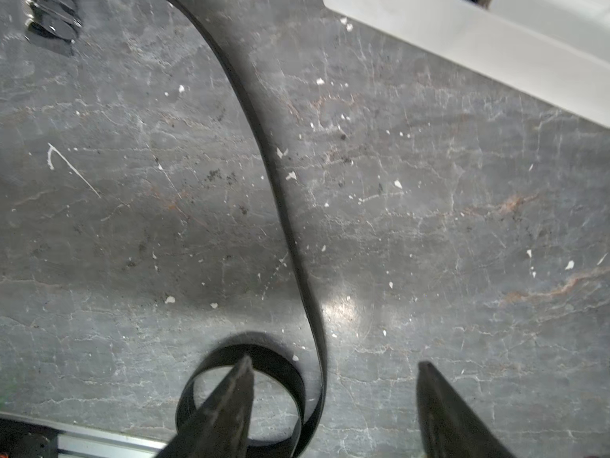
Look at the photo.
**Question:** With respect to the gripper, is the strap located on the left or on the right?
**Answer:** Left

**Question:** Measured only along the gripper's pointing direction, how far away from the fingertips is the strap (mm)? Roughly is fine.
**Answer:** 147 mm

